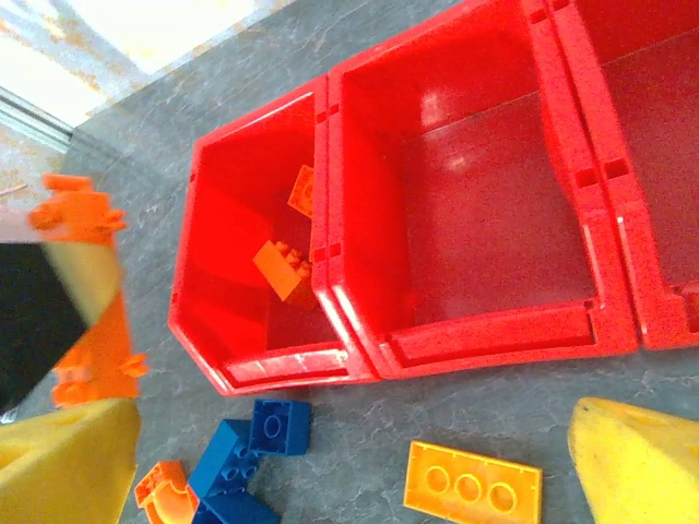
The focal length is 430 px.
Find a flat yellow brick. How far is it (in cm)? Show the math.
Pixel: (472, 477)
Edge pixels: (407, 475), (540, 504)
Size in pixels = sqrt((540 - 407)**2 + (504 - 475)**2) = 136 px
Real size ~ 6.5 cm
Depth = focal length * real size / size in pixels = 430 * 6.5 / 136 = 20.6 cm
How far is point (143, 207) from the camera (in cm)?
48.7
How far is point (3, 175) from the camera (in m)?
0.67
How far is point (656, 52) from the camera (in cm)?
23.5
